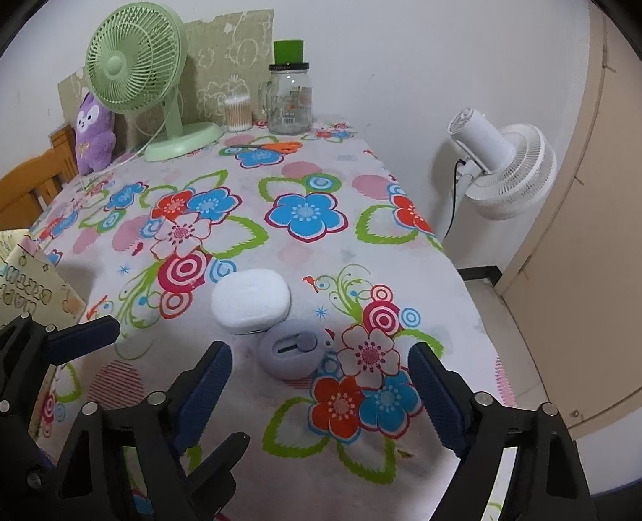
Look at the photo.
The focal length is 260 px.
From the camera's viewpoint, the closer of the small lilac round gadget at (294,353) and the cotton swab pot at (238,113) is the small lilac round gadget.
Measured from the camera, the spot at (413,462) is 0.105 m away.
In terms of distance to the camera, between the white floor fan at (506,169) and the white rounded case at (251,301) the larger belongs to the white floor fan.
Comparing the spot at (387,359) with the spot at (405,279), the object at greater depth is the spot at (405,279).
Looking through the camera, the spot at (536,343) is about 0.844 m away.
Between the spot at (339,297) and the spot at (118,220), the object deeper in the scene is the spot at (118,220).
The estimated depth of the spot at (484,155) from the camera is 0.474 m.
